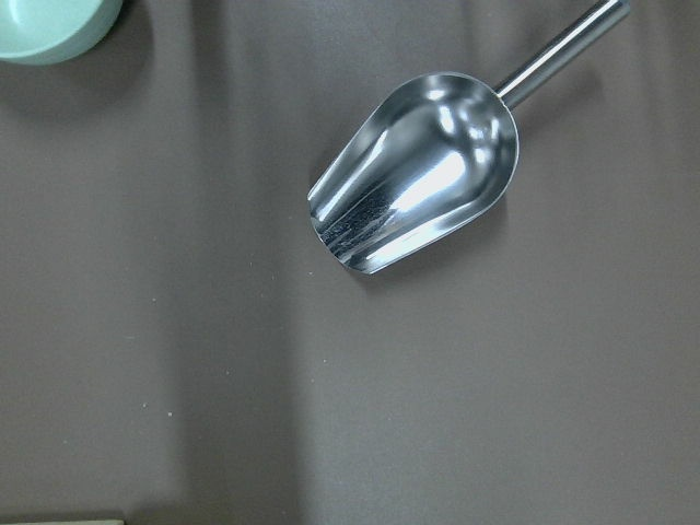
Q: The spot at <514, 478> closer than 0.8 m to the lens? Format: JSON
A: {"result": true}
Q: Does the spot at <93, 504> sit beyond the 0.19 m mark from the camera? Format: JSON
A: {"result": true}
Q: Can you tell how far the spot at <166, 488> is from the camera? Use metres. Format: JSON
A: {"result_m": 0.365}
Q: Distance of the spot at <166, 488> relative to the spot at <93, 504>? Use metres. Format: JSON
A: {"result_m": 0.056}
Q: depth from camera for the spot at <45, 369>
Use metres. Format: JSON
A: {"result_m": 0.369}
